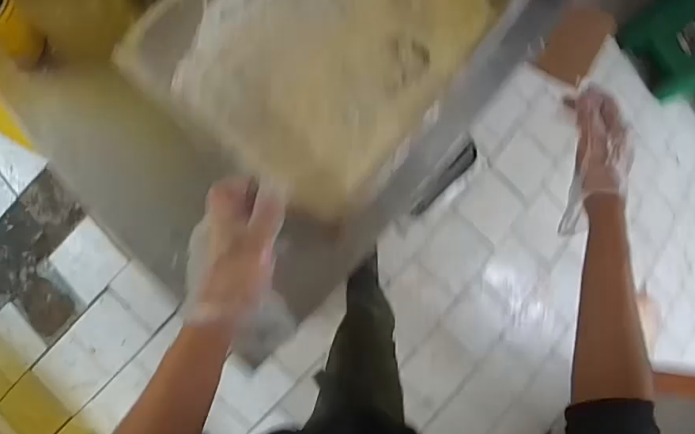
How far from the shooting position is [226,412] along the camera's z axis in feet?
4.199

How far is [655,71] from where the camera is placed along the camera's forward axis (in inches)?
62.36

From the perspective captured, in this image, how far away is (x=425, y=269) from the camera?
1.396 m

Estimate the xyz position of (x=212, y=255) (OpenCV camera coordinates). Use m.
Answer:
(-0.115, 0.034, 0.408)

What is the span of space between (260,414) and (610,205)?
1120 millimetres

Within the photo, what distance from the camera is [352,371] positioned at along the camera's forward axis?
0.733 m

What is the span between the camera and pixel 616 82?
5.431 feet

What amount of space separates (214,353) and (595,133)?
0.417 metres

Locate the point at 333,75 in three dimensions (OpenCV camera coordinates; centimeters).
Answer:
(-1.8, -19.2, 64.0)

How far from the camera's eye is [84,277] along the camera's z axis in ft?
4.014

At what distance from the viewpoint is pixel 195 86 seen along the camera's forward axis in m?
0.591

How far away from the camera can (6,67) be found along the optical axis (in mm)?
532

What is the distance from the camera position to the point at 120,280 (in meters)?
1.257

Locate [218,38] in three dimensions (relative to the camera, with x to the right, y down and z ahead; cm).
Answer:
(-16.7, -23.2, 59.0)
